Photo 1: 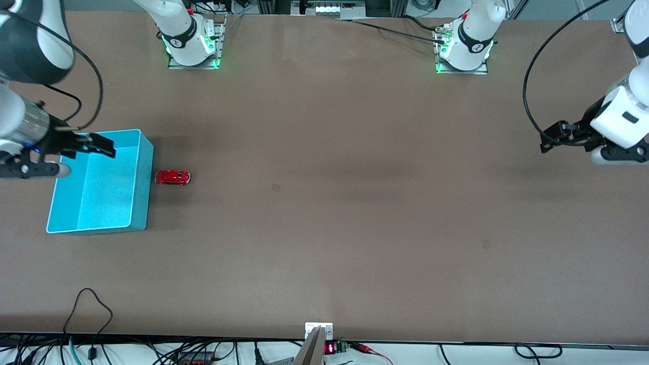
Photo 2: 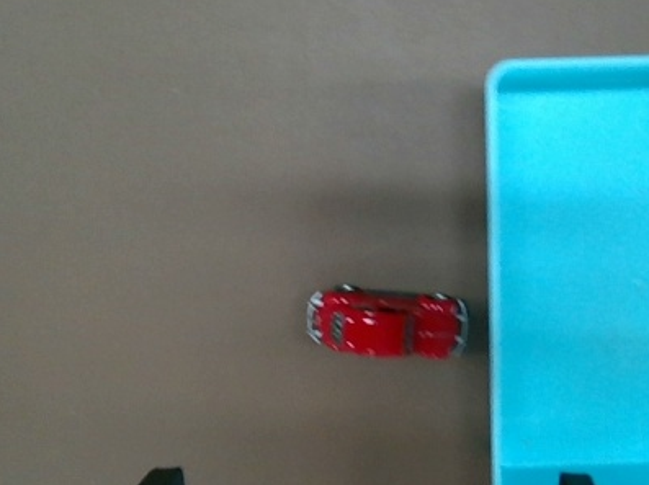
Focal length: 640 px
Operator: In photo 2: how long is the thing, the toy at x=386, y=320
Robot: ~120 mm
